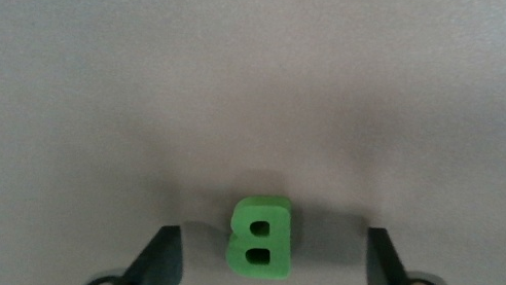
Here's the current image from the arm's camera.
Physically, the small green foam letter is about 3.2 centimetres in length.
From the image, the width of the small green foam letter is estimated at 2.2 centimetres.
